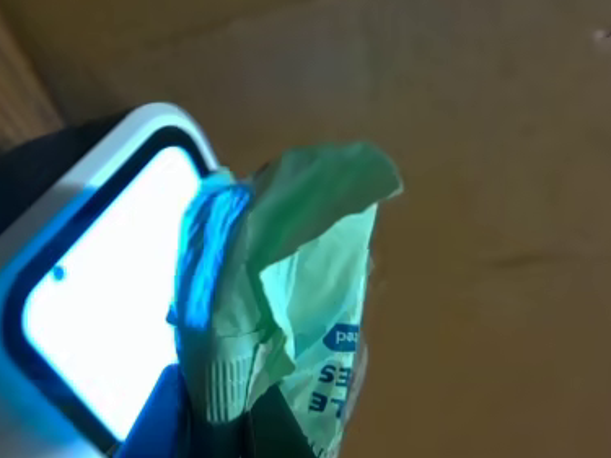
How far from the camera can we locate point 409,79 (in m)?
0.209

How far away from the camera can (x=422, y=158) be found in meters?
0.229

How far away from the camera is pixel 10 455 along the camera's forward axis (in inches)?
4.46

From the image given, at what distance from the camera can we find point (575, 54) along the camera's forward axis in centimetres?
19.8

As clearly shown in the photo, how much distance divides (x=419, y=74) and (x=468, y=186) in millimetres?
55

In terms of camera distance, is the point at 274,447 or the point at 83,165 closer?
the point at 274,447

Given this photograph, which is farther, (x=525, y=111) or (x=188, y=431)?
(x=525, y=111)

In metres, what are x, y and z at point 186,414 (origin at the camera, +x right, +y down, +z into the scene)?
(-0.018, 0.027, 0.078)

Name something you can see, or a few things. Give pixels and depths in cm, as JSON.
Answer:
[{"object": "scanner", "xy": [100, 294], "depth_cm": 12.8}]

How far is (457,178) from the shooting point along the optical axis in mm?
233

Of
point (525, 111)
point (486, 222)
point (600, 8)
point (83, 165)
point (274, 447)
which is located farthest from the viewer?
point (486, 222)

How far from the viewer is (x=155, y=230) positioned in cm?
14.5

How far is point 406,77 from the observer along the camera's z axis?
0.209 m

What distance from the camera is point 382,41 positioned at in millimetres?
202

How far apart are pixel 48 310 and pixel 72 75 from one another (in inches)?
5.76

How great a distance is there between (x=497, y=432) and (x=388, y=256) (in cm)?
14.1

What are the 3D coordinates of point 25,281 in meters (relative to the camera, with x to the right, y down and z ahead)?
(-0.062, 0.012, 0.109)

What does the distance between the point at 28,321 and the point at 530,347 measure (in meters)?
0.248
